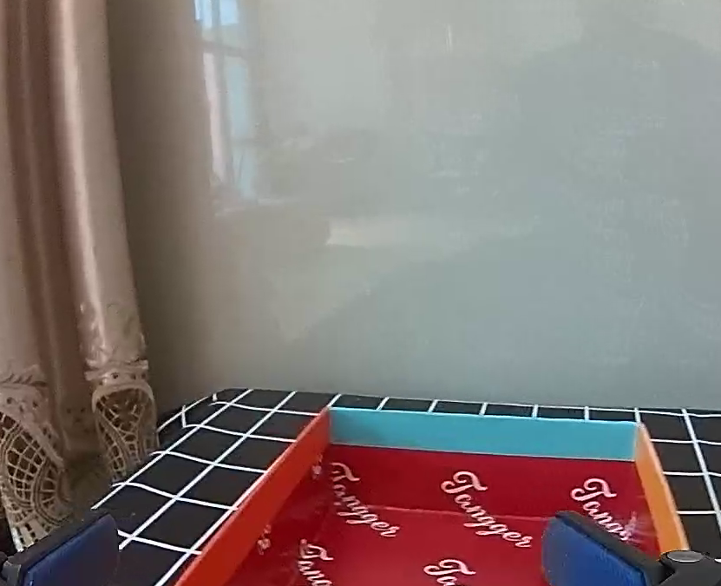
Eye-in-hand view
Question: How far does the camera sit from the box at column 479, row 434, in cm? Write "null" for anything that's not in the picture.
Answer: About 32.4 cm.

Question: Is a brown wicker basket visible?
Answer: no

